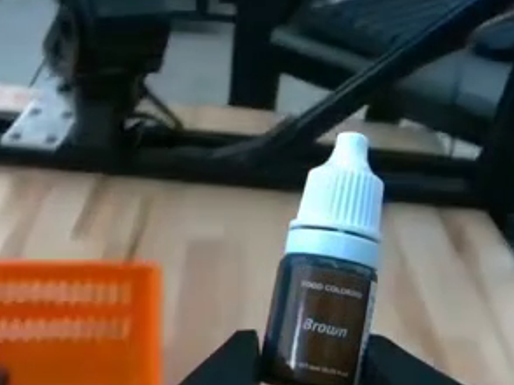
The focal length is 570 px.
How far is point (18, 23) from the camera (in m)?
3.249
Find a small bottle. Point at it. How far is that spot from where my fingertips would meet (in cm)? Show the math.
Where the fingertips would meet: at (309, 356), depth ≈ 11.0 cm
Small bottle: at (319, 319), depth ≈ 9.5 cm
Forward = object depth − fingertip depth = 9.5 − 11.0 = -1.5 cm
Right of the fingertips ≈ 0.0 cm
Down from the fingertips ≈ -0.9 cm
Straight-line distance = √(forward² + right² + down²) = √((-1.5)² + 0.0² + (-0.9)²) = 1.7 cm
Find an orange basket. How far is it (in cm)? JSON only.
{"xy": [70, 312], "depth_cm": 32.7}
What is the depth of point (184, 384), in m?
0.081
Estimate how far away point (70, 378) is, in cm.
32.0
